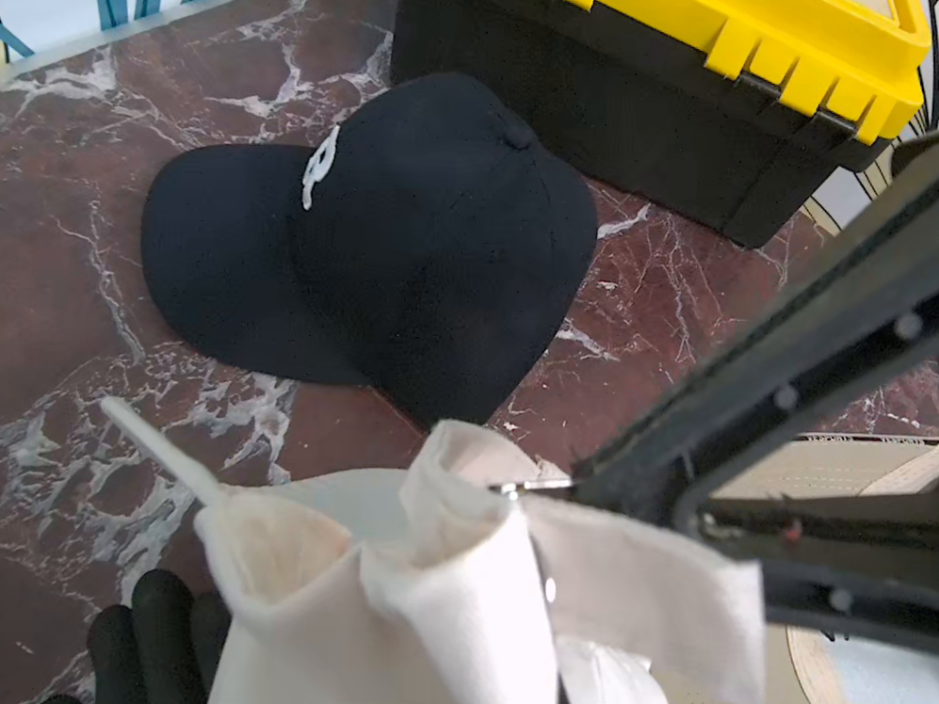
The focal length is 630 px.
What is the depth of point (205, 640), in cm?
25.4
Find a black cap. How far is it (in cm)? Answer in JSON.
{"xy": [376, 258], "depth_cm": 30.9}
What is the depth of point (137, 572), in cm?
27.5
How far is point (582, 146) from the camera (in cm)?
49.0
